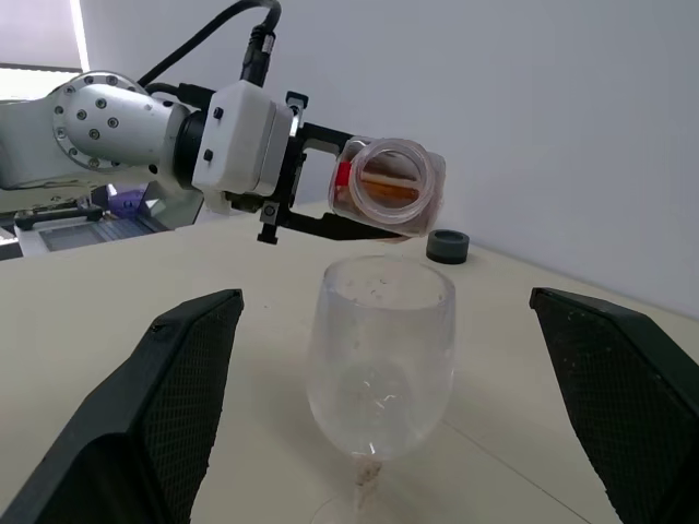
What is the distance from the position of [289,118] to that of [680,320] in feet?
1.870

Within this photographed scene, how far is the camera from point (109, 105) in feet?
0.775

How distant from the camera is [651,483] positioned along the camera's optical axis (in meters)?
0.064

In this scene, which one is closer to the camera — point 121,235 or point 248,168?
point 248,168

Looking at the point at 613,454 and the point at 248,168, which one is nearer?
the point at 613,454

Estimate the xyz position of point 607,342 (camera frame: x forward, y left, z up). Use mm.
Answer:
(74, -47, -14)

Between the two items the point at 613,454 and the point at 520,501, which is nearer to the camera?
the point at 613,454

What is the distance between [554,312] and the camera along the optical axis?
0.093 meters

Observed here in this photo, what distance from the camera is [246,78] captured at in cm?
22.1

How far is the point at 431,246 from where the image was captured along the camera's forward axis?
0.678 m

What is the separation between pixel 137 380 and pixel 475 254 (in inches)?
26.81

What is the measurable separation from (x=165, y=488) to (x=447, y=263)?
634 mm

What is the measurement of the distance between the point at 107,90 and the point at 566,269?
0.657 metres

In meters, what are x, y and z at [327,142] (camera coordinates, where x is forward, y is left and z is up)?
(0.242, 0.008, 0.068)

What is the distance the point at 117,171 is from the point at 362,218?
0.147 meters

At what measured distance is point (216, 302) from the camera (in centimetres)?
8.9

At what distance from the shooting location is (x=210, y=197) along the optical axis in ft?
0.734

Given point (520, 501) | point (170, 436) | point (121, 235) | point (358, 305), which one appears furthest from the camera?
point (121, 235)

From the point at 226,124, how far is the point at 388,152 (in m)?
0.076

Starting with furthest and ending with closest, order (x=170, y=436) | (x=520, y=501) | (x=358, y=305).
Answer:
1. (x=520, y=501)
2. (x=358, y=305)
3. (x=170, y=436)

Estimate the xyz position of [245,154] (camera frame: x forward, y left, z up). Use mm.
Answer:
(195, 44, 49)

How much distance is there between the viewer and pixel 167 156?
24.2cm

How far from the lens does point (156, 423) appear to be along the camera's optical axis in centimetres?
6.1
